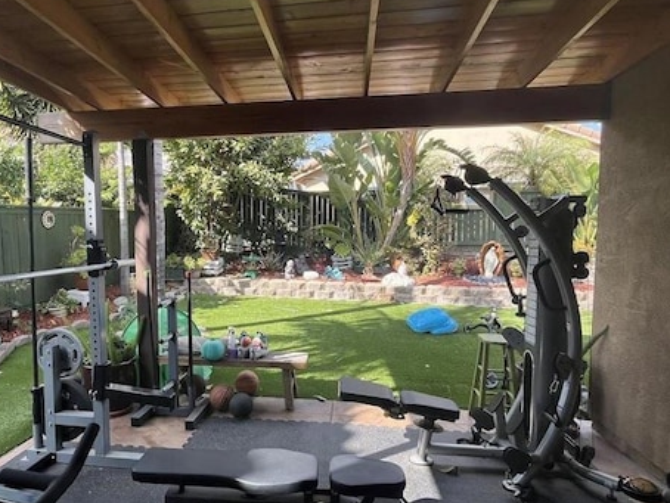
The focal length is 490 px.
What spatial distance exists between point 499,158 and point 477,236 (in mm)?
1789

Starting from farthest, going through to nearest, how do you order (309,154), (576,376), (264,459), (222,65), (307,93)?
(309,154)
(307,93)
(222,65)
(576,376)
(264,459)

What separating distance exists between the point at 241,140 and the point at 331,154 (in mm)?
1825

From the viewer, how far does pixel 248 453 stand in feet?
7.04

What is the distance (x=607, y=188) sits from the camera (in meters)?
3.57

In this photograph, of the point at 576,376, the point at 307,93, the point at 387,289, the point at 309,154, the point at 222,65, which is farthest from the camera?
the point at 309,154

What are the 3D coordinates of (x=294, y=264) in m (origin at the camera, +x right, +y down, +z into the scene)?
(-0.85, 0.27, 9.84)

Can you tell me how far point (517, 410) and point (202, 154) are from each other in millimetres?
7657

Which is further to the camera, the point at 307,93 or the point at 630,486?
the point at 307,93

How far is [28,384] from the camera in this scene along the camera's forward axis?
4.09m

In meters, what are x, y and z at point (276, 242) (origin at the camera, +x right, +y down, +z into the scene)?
(-1.26, -0.18, 10.18)

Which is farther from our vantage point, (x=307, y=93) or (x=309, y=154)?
(x=309, y=154)

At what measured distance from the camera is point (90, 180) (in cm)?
305

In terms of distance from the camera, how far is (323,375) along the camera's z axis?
4.73 metres

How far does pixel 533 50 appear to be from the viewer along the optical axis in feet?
10.5

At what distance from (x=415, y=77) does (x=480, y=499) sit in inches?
110

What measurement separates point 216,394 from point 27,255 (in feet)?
15.1

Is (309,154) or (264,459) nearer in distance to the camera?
(264,459)

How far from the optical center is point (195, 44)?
2937 millimetres

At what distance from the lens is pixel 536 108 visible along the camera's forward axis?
352 cm

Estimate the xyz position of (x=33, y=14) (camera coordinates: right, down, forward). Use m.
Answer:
(-1.51, -1.19, 2.31)

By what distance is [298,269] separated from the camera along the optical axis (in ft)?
32.0

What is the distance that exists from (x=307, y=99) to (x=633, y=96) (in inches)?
84.6
